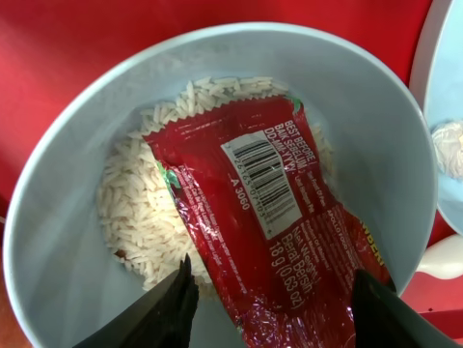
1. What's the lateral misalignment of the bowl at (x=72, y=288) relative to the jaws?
58 mm left
